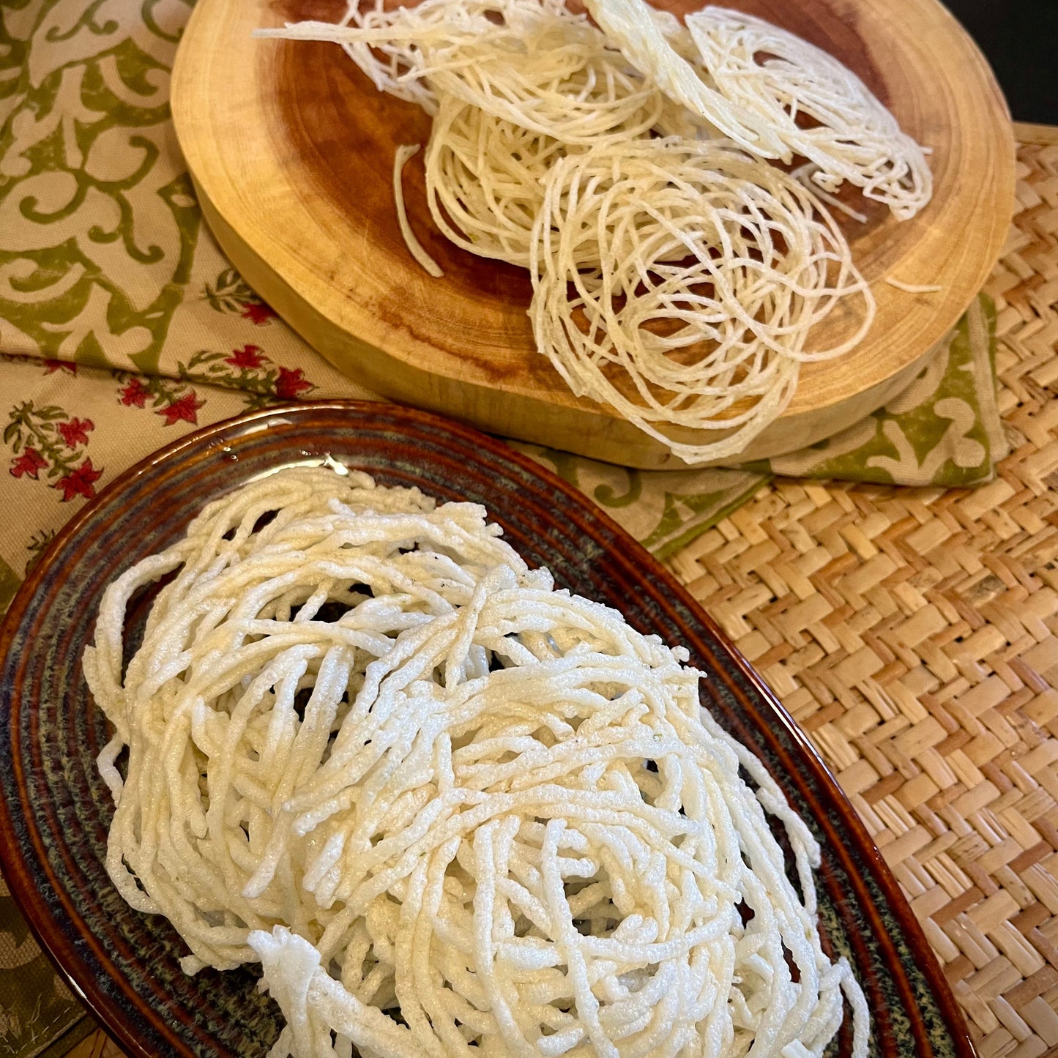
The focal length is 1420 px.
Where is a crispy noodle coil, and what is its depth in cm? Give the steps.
Location: (686, 288)
Opposite edges: (539, 218), (838, 354)
Apparent size = sqrt((838 - 539)^2 + (354 - 218)^2) = 328 px
Actual size ≈ 9.5 cm
Depth = focal length * actual size / apparent size = 1420 * 9.5 / 328 = 41.1 cm
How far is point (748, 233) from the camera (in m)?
0.43
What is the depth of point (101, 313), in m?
0.44
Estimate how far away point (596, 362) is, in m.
0.40
